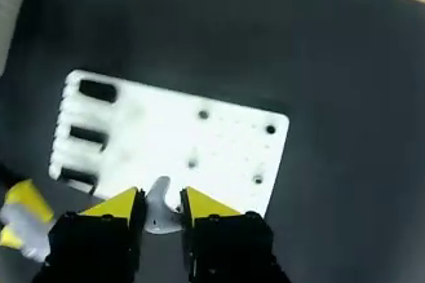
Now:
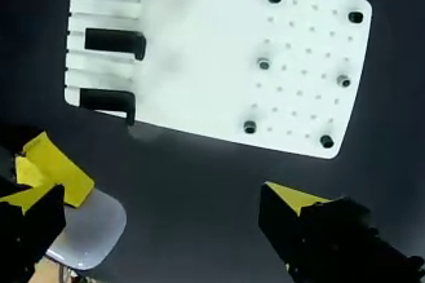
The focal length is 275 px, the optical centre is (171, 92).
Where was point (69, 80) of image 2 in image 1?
[53, 159]
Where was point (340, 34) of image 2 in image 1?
[258, 143]
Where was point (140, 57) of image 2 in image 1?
[106, 149]
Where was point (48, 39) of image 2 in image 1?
[43, 125]
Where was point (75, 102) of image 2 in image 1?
[55, 177]
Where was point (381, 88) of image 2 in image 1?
[299, 185]
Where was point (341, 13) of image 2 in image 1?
[259, 127]
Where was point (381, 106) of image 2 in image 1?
[299, 200]
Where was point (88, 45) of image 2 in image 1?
[70, 136]
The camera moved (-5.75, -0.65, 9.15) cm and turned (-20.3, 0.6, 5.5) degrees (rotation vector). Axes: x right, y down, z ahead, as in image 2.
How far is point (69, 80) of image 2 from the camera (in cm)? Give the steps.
In image 1: (53, 159)
Lens distortion: too large to triangulate
Estimated depth ≈ 28.4 cm
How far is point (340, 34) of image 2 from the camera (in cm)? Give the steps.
In image 1: (258, 143)
Lens distortion: too large to triangulate
Estimated depth ≈ 21.0 cm
